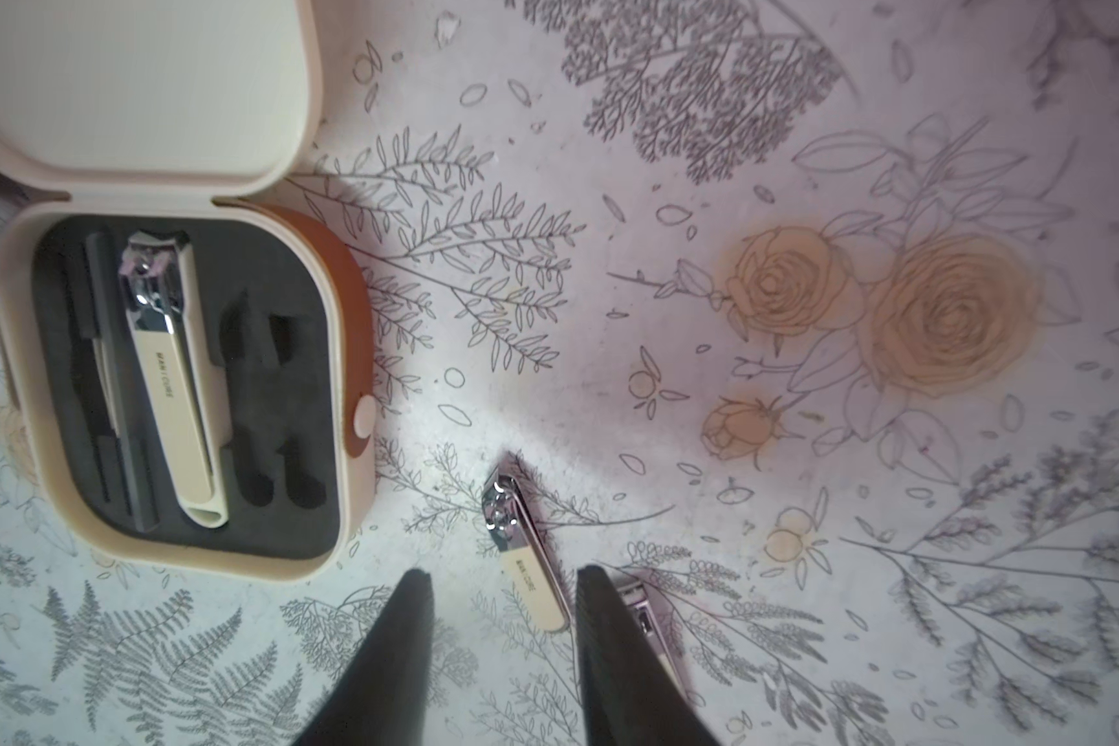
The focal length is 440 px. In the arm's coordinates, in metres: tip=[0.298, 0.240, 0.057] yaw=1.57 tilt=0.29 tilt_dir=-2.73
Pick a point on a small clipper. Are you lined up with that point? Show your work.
Small clipper: pixel (522, 559)
Spot straight below the gripper: (518, 512)
Error right in the picture ~ 0.001 m
Error up in the picture ~ -0.016 m
Picture right, in the arm's axes = (cos(yaw), sin(yaw)) = (cos(1.57), sin(1.57)) = (0.001, 1.000)
Picture up, in the arm's axes = (-sin(yaw), cos(yaw)) = (-1.000, 0.001)
Move = error right * picture right + error up * picture up = 0.001 * (0.001, 1.000) + (-0.016) * (-1.000, 0.001) = (0.016, 0.001) m
New position = tip + move = (0.298, 0.240) + (0.016, 0.001) = (0.314, 0.241) m
Length of the move = sqrt(0.016**2 + 0.001**2) = 0.016 m
Lined up (within 0.02 m)? 0.016 < 0.02, so yes
